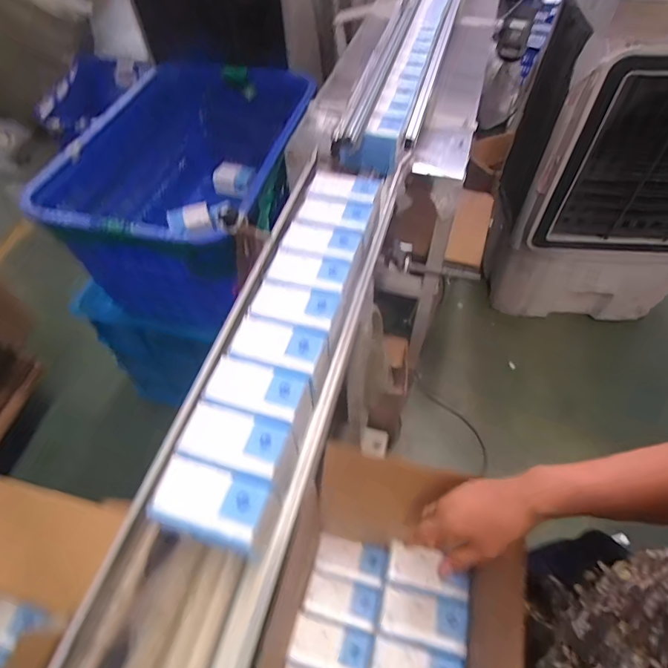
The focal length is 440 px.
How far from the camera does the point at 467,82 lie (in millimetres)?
1478

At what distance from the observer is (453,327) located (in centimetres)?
170.1

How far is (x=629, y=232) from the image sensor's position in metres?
1.333

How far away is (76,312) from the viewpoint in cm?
118.9

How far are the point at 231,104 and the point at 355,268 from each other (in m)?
0.904

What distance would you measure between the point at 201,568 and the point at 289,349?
0.275m

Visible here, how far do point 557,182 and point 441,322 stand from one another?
0.631 m

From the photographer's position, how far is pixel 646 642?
0.256 m

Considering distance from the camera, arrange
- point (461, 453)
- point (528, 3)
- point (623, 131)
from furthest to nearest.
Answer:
point (528, 3), point (461, 453), point (623, 131)

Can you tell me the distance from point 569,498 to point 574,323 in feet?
4.970

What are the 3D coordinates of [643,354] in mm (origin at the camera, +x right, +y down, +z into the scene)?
(1176, 77, 1659)

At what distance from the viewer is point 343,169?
931mm

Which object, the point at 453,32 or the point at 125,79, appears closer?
the point at 453,32

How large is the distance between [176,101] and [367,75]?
0.673 m

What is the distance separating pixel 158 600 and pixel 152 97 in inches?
49.50

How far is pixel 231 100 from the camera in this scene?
1.272m

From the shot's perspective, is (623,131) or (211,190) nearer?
(623,131)

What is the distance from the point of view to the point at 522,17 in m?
1.696

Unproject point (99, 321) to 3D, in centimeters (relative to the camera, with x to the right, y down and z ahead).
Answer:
(-64.5, -3.4, 120.4)

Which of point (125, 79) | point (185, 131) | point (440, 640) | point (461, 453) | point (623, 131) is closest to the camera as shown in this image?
point (440, 640)

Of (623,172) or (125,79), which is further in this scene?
(125,79)

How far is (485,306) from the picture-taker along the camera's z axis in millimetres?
1771

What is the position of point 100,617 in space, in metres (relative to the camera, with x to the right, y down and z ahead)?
(-0.252, 0.306, 0.472)
